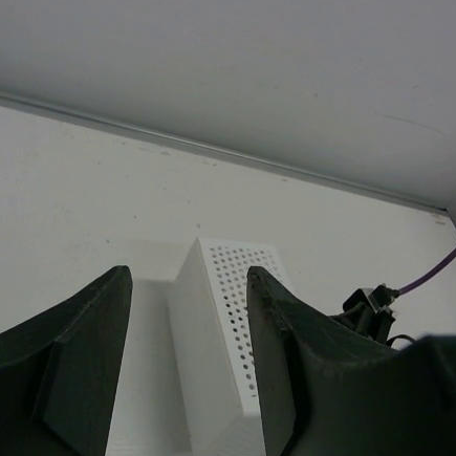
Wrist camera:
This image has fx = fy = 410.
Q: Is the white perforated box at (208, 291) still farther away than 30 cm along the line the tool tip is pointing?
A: no
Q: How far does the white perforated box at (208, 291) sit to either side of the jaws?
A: 1.1 cm right
